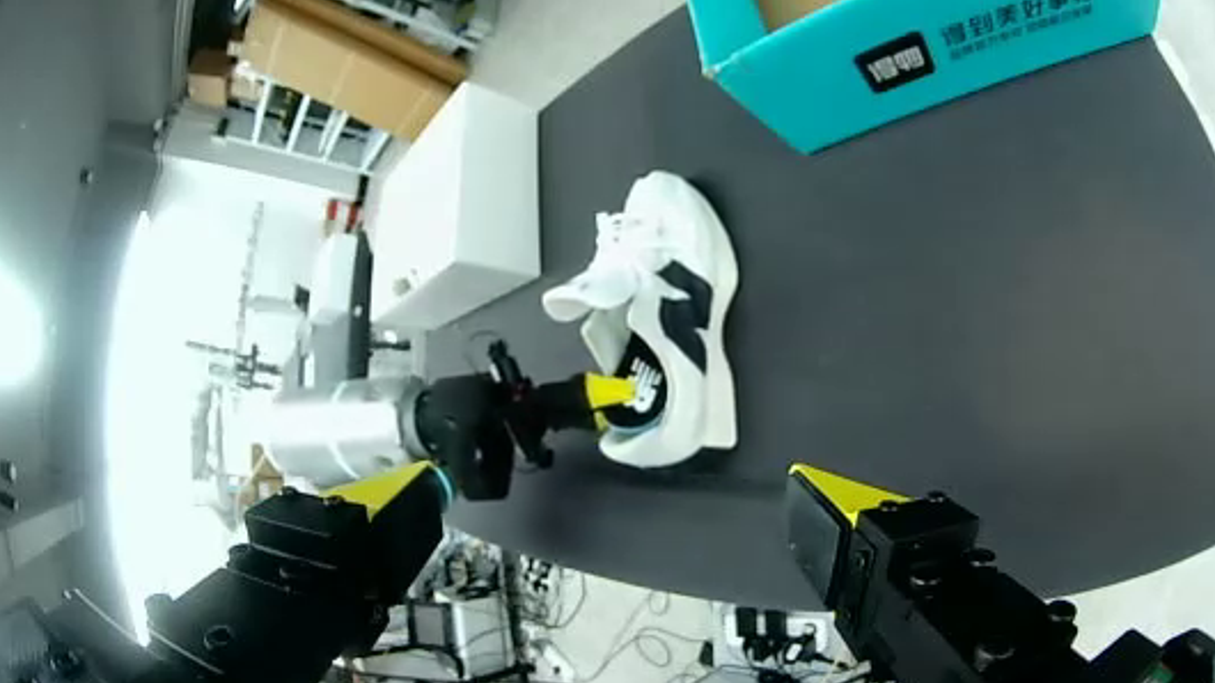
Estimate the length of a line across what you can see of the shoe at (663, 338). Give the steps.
Actual span: about 23.4 cm
Endpoints: (614, 215), (707, 447)
Apparent span = sqrt((707 - 614)^2 + (447 - 215)^2) = 250 px
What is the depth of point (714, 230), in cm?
45.5
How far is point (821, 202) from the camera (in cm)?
40.1
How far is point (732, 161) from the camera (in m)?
0.48
